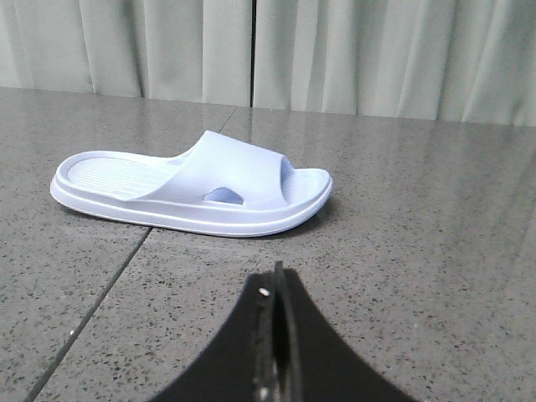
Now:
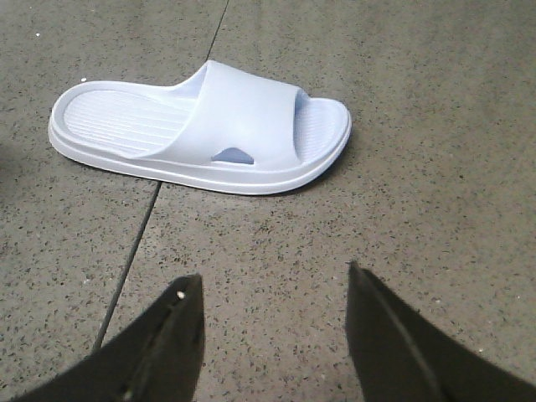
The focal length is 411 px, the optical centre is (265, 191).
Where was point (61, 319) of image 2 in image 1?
[30, 326]
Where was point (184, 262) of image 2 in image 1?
[169, 284]
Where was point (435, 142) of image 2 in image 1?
[412, 208]
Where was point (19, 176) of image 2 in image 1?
[13, 221]
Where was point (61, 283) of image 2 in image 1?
[36, 297]
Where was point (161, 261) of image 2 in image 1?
[145, 283]
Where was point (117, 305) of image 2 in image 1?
[93, 316]
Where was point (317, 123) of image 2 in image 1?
[302, 183]
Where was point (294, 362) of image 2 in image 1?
hidden
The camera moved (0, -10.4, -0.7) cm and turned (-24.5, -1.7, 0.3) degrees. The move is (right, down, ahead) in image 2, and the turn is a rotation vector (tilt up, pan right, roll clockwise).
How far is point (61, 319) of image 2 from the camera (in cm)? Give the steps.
Same point in image 1: (30, 326)
Lens distortion: small
With the camera's turn undone = (30, 326) rotated by (24.5, 1.7, -0.3) degrees = (56, 146)
Parallax in y = 146 - 319 = -173 px
Pixels from centre = 146 - 191 = -45 px
Depth = (focal length × move down - pixels from centre × move ahead) / parallax = (411 × (-10.4) - (-45) × (-0.7)) / (-173) = (-4274.4 - 31.5) / (-173) = -4305.9 / (-173) = 24.9 cm
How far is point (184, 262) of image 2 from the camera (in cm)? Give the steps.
Same point in image 1: (169, 284)
Lens distortion: small
With the camera's turn undone = (169, 284) rotated by (24.5, 1.7, -0.3) degrees = (182, 106)
Parallax in y = 106 - 262 = -156 px
Pixels from centre = 106 - 191 = -85 px
Depth = (focal length × move down - pixels from centre × move ahead) / parallax = (411 × (-10.4) - (-85) × (-0.7)) / (-156) = (-4274.4 - 59.5) / (-156) = -4333.9 / (-156) = 27.8 cm
